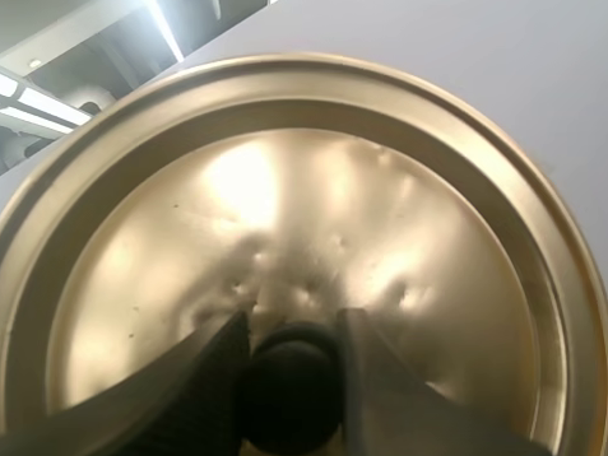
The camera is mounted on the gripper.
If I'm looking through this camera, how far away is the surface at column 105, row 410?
7.4 centimeters
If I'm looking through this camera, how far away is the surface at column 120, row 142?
15.4 centimeters
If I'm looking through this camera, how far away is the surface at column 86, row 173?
15.3 centimeters
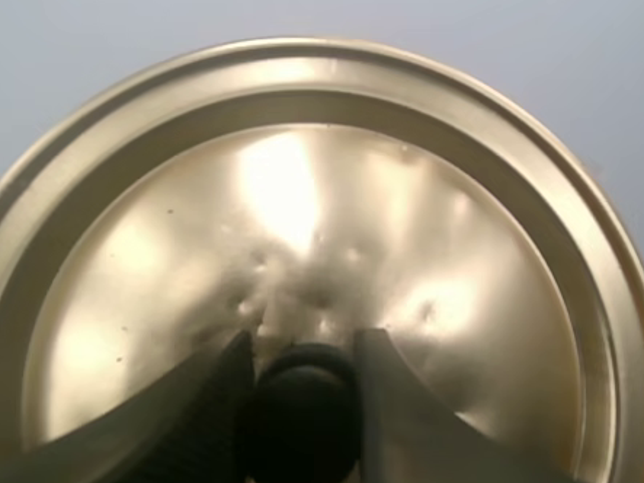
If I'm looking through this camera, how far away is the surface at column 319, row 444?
11.6 centimeters
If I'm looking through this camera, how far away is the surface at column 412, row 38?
39.1 centimeters
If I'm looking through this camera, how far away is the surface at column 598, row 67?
41.5 centimeters
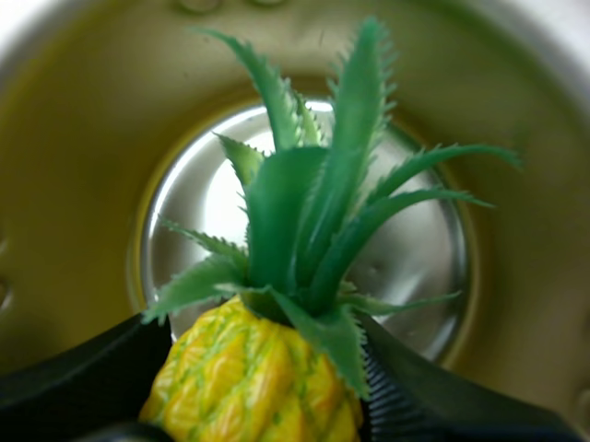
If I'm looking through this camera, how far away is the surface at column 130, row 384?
9.0 centimeters
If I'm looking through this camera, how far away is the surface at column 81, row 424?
7.3 centimeters
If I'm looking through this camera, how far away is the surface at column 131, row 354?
9.0 centimeters
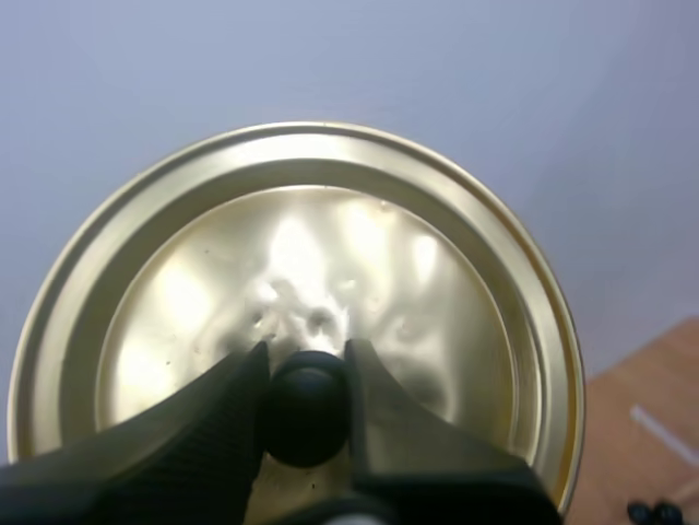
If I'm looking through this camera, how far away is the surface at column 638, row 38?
35.6 centimeters
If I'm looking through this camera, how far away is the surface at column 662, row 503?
39.3 centimeters
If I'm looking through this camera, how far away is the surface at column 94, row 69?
24.2 centimeters
